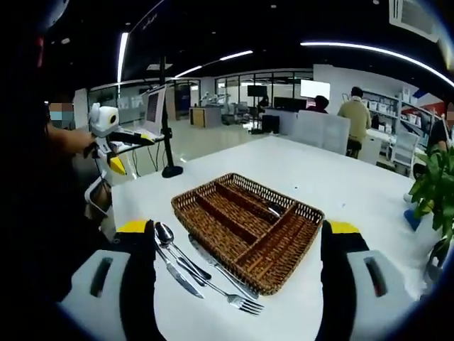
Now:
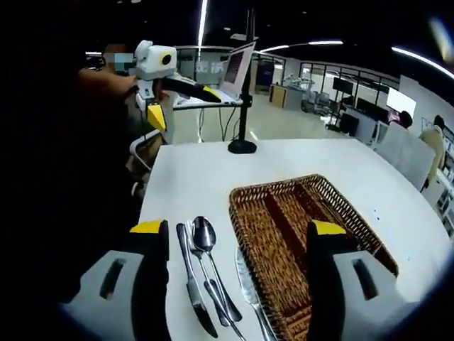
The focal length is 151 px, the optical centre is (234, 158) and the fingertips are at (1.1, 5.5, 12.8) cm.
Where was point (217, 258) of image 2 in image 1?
[178, 244]
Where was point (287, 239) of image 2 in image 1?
[219, 219]
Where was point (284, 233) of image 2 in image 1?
[216, 216]
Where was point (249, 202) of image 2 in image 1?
[187, 206]
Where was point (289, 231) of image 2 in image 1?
[219, 214]
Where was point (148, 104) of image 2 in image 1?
[110, 157]
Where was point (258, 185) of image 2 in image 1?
[188, 191]
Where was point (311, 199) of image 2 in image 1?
[231, 191]
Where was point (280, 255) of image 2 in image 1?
[218, 230]
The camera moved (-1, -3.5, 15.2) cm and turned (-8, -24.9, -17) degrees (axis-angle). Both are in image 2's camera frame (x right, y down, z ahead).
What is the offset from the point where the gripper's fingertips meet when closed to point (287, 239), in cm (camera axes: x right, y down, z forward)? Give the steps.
Match in image 1: (219, 219)
Lens distortion: too large to triangulate
Depth ~ 23.1 cm
Right of the camera ~ 9.6 cm
Down from the camera ~ 14.5 cm
Offset = (right, down, depth) - fingertips = (9.6, 14.5, 23.1) - (1.1, 5.5, 12.8) = (8.5, 9.0, 10.3) cm
Would closing now pinch that exact spot? no
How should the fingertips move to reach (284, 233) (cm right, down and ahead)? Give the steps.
Match in image 1: (216, 216)
Lens distortion: too large to triangulate
Depth ~ 24.5 cm
Right of the camera ~ 9.2 cm
Down from the camera ~ 14.0 cm
Offset = (right, down, depth) - fingertips = (9.2, 14.0, 24.5) - (1.1, 5.5, 12.8) = (8.1, 8.5, 11.7) cm
Would closing now pinch that exact spot? no
